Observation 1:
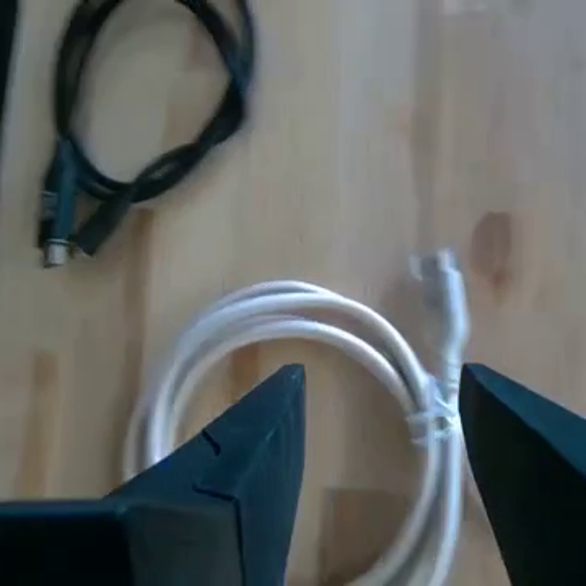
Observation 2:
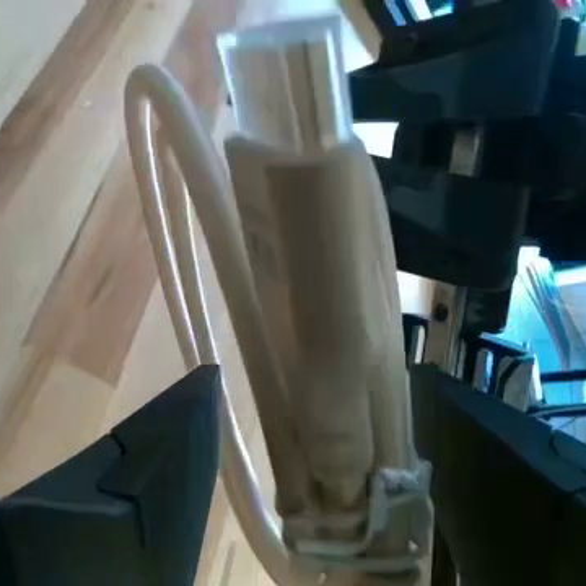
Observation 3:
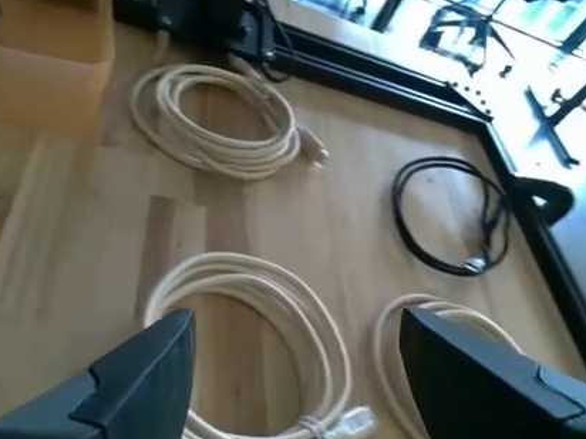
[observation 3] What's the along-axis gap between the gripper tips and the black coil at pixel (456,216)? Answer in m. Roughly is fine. 0.37 meters
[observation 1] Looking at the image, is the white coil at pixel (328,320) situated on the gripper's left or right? Left
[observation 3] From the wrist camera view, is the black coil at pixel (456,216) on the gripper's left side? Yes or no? No
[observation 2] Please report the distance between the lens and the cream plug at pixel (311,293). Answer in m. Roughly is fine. 0.08 meters
